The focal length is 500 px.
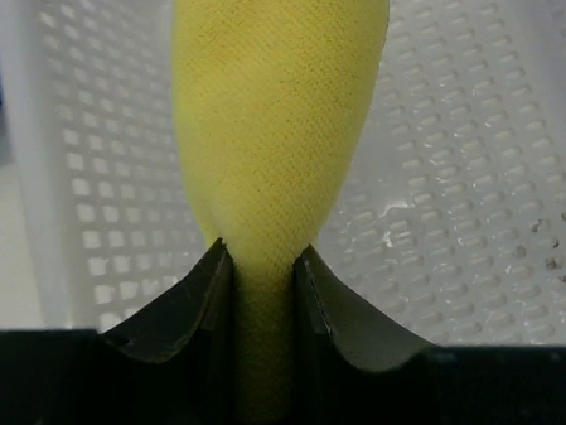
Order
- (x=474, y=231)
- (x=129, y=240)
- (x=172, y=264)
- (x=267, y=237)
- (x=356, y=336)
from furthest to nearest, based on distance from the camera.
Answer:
1. (x=474, y=231)
2. (x=172, y=264)
3. (x=129, y=240)
4. (x=267, y=237)
5. (x=356, y=336)

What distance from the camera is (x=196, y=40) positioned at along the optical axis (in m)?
0.12

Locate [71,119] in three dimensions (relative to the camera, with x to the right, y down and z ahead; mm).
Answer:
(-84, -37, 192)

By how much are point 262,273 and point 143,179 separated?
0.420ft

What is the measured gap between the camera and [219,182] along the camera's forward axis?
0.12 meters

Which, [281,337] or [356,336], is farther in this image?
[281,337]

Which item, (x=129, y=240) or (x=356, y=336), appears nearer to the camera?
(x=356, y=336)

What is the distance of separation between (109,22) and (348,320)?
207mm

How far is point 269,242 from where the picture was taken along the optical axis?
11.9 centimetres

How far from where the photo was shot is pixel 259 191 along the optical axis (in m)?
0.12

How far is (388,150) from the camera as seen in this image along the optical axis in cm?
26.1

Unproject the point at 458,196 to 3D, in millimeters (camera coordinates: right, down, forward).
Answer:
(89, -8, 254)

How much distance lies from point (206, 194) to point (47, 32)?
0.12 metres

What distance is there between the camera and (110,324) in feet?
0.59

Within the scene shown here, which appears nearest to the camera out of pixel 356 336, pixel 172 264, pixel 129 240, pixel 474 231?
pixel 356 336

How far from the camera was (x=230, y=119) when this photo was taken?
0.12 m

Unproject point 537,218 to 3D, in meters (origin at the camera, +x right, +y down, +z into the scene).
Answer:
(0.126, 0.003, 0.248)

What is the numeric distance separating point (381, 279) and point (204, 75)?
0.16 meters

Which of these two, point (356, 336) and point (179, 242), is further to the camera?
point (179, 242)

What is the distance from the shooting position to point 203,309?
0.298ft

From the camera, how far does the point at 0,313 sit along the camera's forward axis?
28.1 centimetres

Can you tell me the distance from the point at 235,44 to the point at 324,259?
0.513 feet

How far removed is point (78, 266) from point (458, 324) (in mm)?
178
